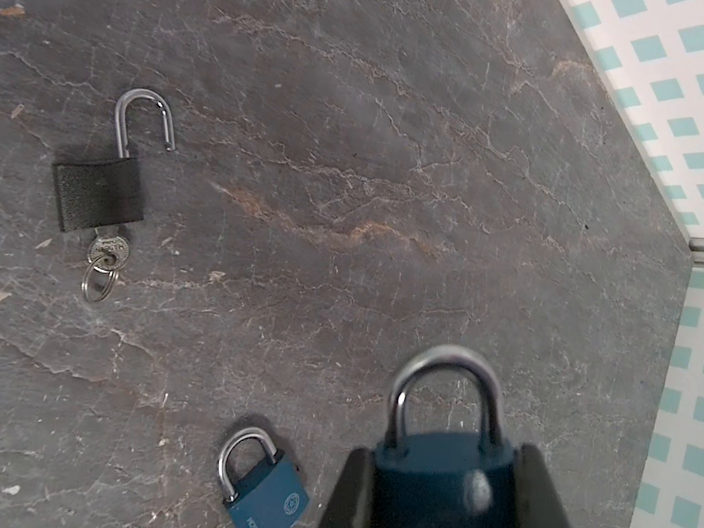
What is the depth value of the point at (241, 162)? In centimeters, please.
29.4 cm
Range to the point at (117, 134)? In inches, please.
10.0 in
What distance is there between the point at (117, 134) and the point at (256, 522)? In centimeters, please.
20.1 cm
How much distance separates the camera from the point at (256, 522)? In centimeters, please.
30.9 cm
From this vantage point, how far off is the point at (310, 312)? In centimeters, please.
33.0 cm
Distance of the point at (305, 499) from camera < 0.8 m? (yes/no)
yes
